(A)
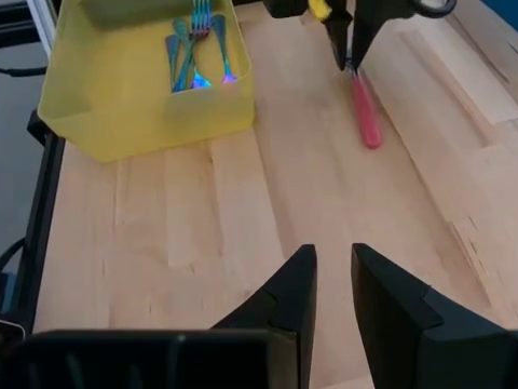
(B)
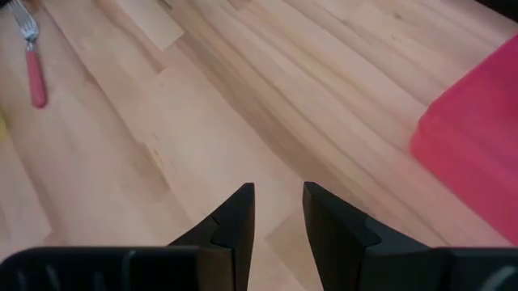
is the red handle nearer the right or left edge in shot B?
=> Left
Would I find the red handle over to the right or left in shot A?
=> Right
